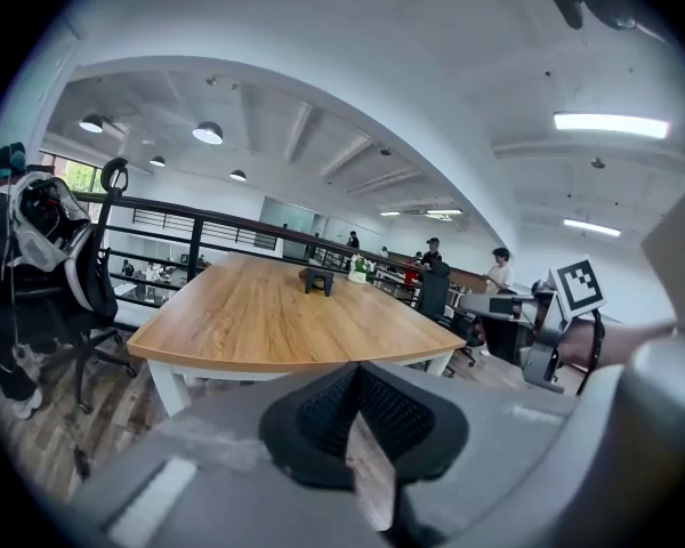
Q: depth from camera for point (488, 215)
Round it.
A: 90 in
Q: In terms of depth, which comes first from the camera: point (274, 265) or point (248, 210)?
A: point (274, 265)
Q: What's the distance from my viewpoint to point (220, 273)? Round it.
A: 25 in
Q: Tell me how far into the scene point (268, 345) sits, measured from the camera. Round it.
A: 13 in
Q: In terms of depth, which comes first from the camera: point (414, 122) or point (325, 315)?
A: point (325, 315)
Q: What's the as-the-crow-flies distance from point (248, 210) to point (274, 265)? Round it.
A: 187 in
